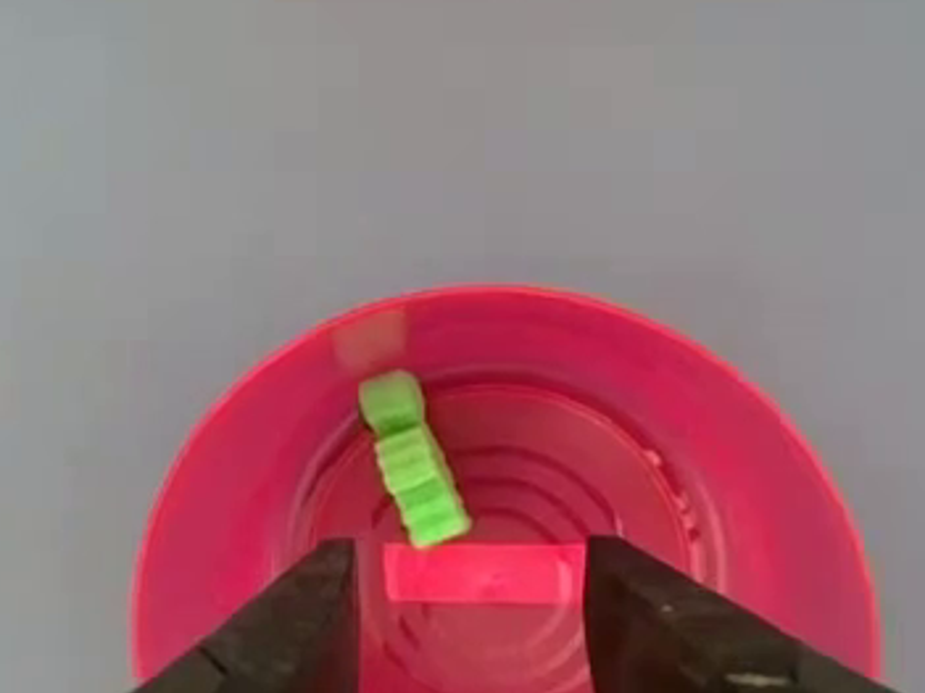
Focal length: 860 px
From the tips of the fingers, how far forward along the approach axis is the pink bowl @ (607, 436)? 6.3 centimeters
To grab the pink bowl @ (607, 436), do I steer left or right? right
